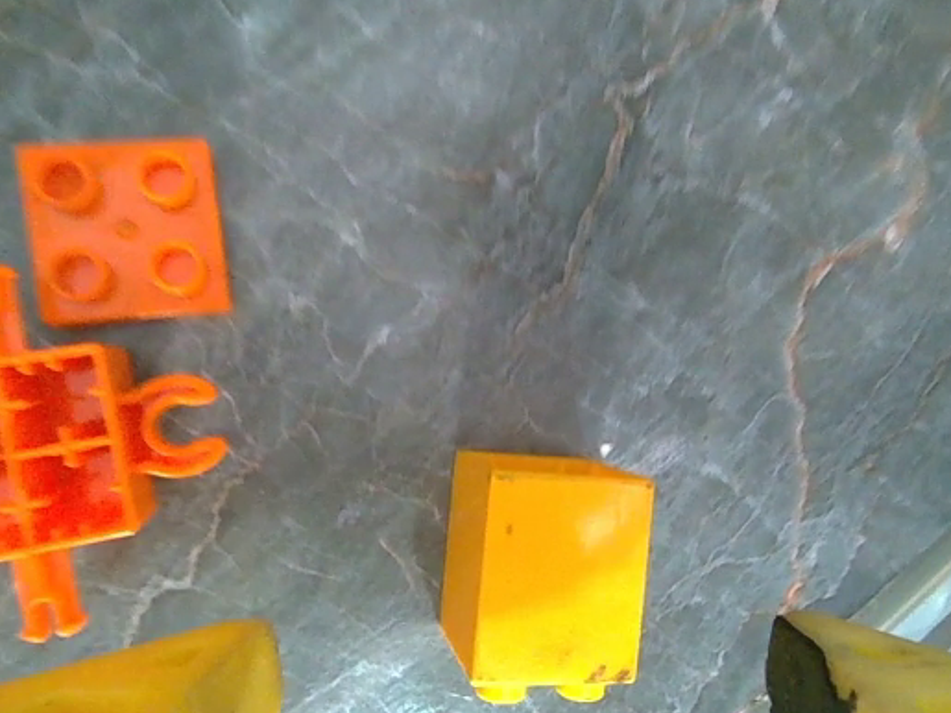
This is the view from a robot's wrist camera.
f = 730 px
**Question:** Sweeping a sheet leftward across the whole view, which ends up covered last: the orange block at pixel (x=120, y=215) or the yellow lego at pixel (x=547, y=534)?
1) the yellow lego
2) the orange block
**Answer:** 2) the orange block

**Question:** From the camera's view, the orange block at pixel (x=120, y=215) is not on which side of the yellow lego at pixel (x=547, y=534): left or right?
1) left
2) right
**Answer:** 2) right

